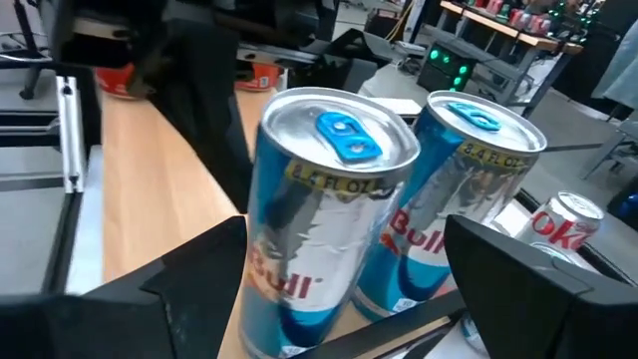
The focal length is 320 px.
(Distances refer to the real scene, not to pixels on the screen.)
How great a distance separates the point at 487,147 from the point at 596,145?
421.8cm

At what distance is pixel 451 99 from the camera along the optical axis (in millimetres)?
154

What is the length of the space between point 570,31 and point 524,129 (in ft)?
12.44

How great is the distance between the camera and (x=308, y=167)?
9.3 centimetres

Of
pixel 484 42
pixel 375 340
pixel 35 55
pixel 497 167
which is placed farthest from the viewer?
pixel 484 42

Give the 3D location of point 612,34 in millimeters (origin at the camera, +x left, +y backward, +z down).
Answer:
(-3072, -3328, -1511)

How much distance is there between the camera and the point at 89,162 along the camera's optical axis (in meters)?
0.45

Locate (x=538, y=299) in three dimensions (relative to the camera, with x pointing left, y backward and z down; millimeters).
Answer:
(-48, -70, 26)

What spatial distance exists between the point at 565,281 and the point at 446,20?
4.19m

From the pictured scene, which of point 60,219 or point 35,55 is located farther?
point 35,55

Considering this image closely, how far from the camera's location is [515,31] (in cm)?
287.6

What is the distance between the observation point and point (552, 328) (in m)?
0.07

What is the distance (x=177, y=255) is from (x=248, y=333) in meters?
0.10

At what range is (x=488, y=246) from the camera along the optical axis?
8.6 centimetres

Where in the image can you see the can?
[329,229]

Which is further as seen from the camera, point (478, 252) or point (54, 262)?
point (54, 262)

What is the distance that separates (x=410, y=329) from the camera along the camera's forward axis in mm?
171

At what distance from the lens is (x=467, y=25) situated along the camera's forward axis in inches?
133.66
